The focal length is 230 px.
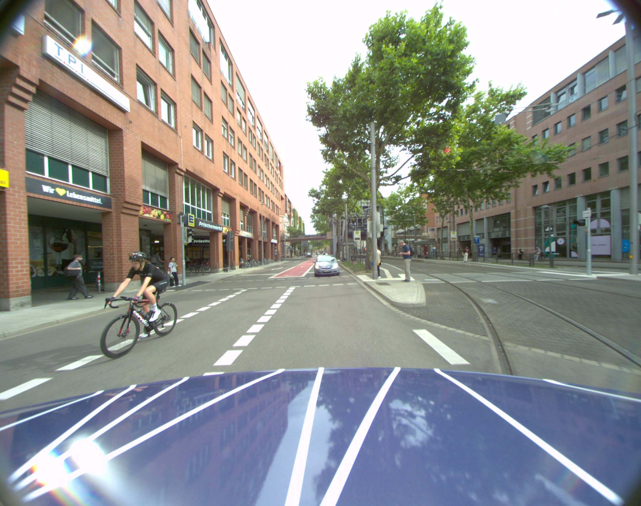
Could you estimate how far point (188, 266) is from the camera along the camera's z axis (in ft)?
49.9

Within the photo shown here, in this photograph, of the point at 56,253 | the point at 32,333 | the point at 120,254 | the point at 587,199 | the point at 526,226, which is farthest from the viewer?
the point at 526,226

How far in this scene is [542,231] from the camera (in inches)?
1109

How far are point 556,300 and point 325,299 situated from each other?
7188mm

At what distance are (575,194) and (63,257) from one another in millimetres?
42901

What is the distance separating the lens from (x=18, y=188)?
23.3 feet

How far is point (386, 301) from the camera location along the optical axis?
7052mm

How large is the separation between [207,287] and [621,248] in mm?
35195

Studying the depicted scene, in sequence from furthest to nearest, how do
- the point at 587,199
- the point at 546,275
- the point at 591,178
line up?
the point at 587,199 > the point at 591,178 > the point at 546,275

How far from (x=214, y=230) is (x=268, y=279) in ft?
24.1

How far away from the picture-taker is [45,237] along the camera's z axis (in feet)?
35.6

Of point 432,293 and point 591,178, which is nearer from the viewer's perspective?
point 432,293

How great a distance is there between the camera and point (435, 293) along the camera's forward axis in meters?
8.75

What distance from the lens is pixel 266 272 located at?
72.5 ft

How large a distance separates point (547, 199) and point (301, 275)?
103ft

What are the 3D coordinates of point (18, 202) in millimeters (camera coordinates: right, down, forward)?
(-9553, -1662, 7092)

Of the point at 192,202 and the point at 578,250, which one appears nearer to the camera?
the point at 192,202

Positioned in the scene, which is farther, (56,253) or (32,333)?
(56,253)

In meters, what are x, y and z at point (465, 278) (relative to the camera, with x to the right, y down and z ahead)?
(8.21, 1.31, 12.86)

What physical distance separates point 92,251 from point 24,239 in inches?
283

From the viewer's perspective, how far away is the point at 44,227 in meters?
10.8

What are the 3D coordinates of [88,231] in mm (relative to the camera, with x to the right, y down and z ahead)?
(-13386, -1399, 12897)

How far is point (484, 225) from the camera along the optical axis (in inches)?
1509
